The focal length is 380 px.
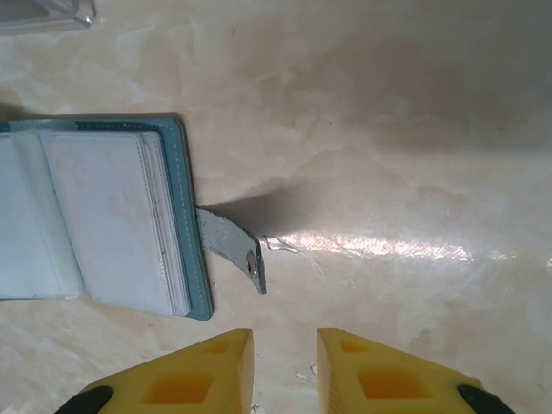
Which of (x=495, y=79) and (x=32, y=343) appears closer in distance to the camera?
(x=495, y=79)

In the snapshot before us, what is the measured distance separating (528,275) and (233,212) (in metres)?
0.119

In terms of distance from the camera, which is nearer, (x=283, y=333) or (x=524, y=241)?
(x=524, y=241)

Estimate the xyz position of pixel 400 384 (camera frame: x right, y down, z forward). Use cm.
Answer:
(2.4, 3.4, 7.0)

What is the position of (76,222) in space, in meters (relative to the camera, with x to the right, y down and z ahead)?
(-0.102, 0.008, 0.192)

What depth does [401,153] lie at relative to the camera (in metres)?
0.134

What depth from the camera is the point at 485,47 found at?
11.2 centimetres

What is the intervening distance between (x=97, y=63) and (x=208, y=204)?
78 millimetres

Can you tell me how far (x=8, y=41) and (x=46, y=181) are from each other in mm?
68

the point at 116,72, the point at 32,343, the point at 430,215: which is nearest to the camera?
the point at 430,215

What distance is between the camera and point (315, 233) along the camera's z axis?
0.522 feet

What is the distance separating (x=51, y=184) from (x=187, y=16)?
0.114 metres

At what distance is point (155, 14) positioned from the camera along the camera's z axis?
146 millimetres

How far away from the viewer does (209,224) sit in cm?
17.3

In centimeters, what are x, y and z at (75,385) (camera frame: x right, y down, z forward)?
(-15.0, 13.4, 28.1)

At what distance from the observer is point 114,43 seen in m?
0.158

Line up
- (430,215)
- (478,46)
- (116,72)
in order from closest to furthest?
(478,46) → (430,215) → (116,72)

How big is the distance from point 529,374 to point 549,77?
0.116 meters

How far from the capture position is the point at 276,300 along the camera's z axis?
181mm

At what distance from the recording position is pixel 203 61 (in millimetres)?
147

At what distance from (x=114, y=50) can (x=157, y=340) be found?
0.526 feet

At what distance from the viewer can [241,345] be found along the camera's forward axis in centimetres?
7.9

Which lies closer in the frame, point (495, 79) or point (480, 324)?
point (495, 79)
